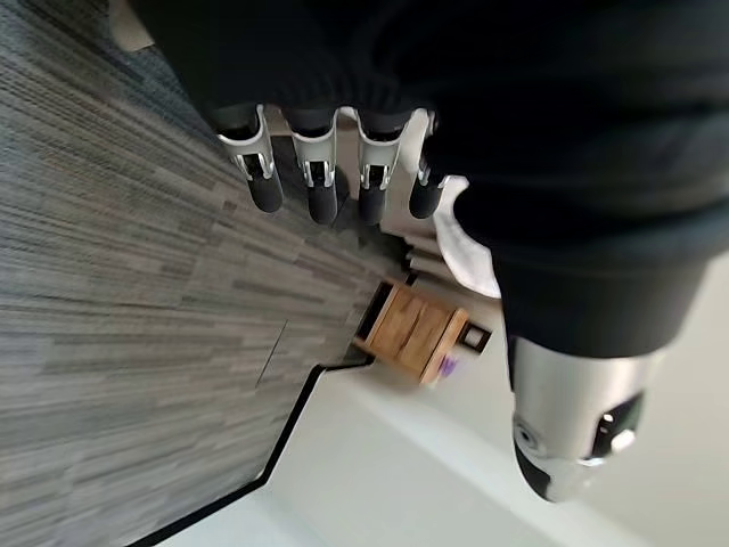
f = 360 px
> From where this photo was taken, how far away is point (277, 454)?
165.3 cm
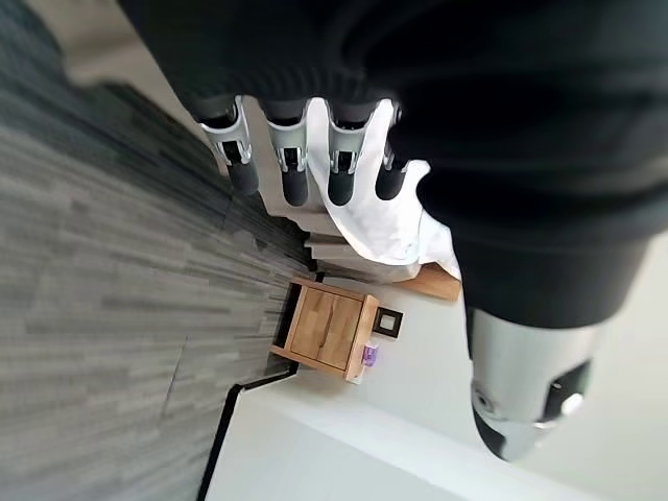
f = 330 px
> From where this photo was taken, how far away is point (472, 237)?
8.8 cm
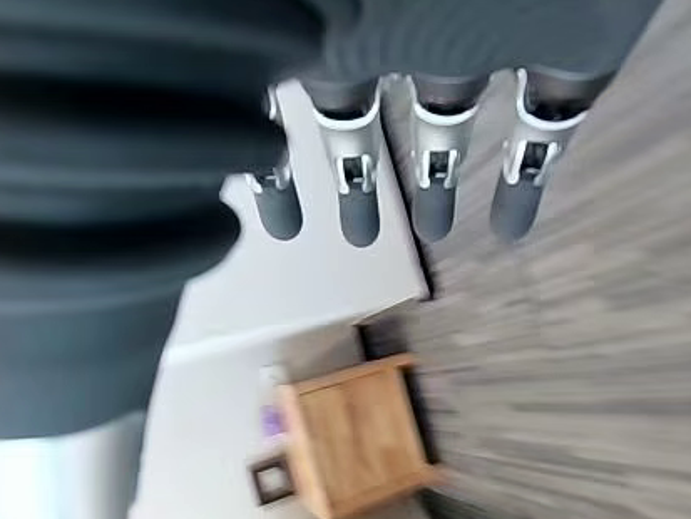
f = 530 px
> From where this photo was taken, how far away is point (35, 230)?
7.1 cm
